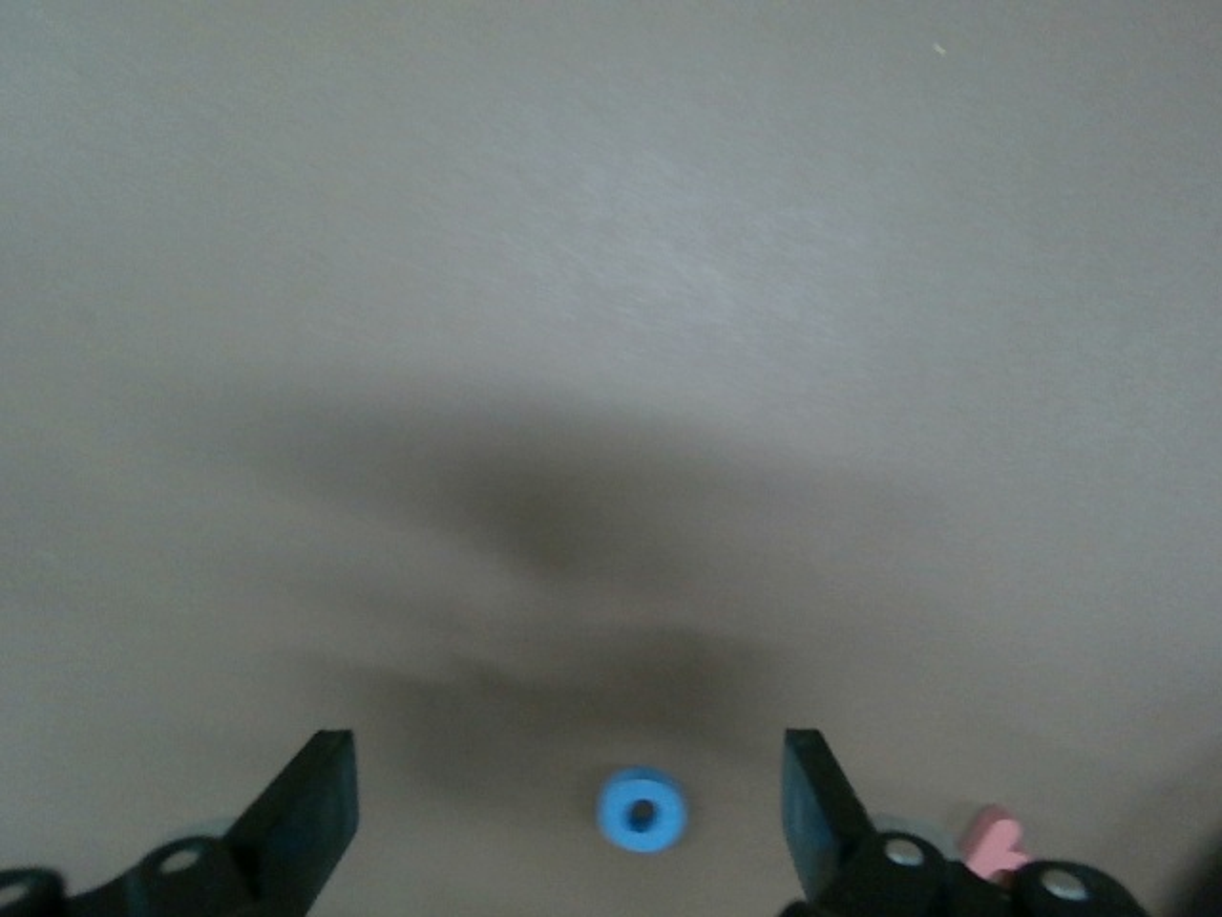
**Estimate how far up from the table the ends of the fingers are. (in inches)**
roughly 2.4 in

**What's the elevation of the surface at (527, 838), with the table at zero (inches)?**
roughly 0.0 in

